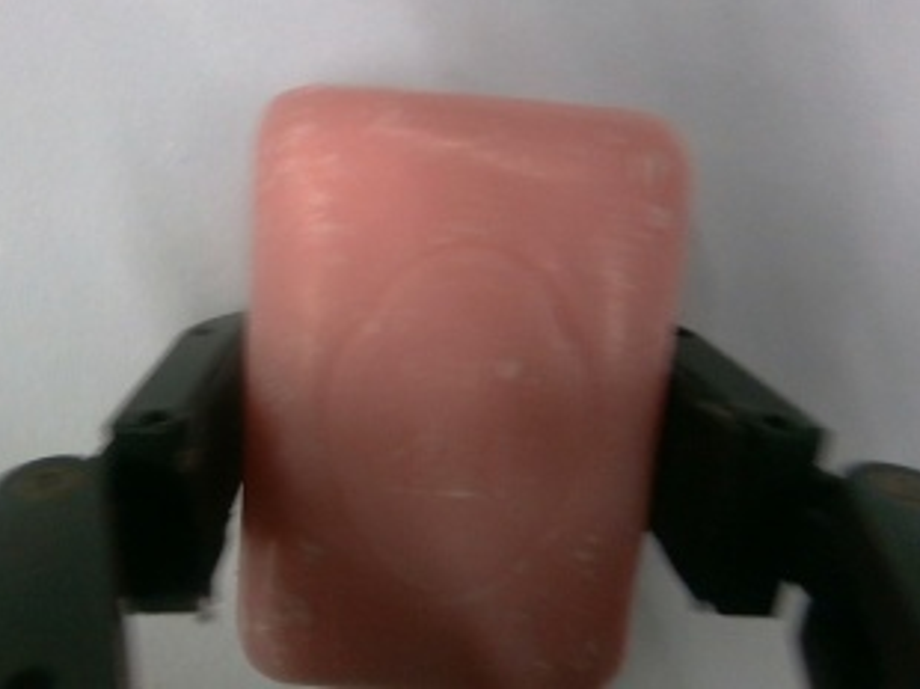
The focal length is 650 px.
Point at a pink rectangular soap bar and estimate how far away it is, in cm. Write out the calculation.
Location: (470, 221)
Endpoints: (248, 381), (656, 407)
Size in the image = sqrt((656 - 248)**2 + (407 - 381)**2) = 409 px
True size ~ 4.5 cm
Distance from the camera = focal length * true size / size in the image = 650 * 4.5 / 409 = 7.2 cm
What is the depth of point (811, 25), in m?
0.099
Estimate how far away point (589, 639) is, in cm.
7.4
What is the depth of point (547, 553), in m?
0.071
